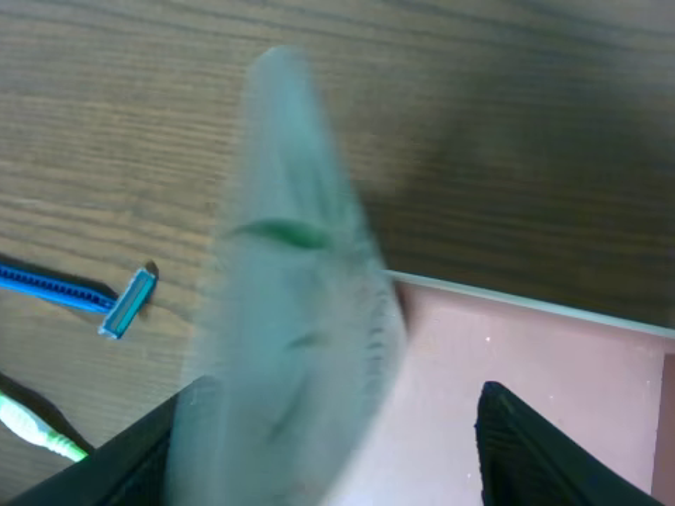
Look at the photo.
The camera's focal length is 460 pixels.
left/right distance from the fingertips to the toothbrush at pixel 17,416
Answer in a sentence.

The horizontal offset in the image from the tool tip to the toothbrush at pixel 17,416 is 18.7 centimetres to the left.

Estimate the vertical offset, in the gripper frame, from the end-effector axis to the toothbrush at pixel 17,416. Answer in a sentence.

In the end effector's frame, the vertical correction needed to align with the toothbrush at pixel 17,416 is 12.0 centimetres down.

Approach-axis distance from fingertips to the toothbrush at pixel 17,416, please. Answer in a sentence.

Along where the gripper points, the separation between its tips and the toothbrush at pixel 17,416 is 12.0 centimetres.

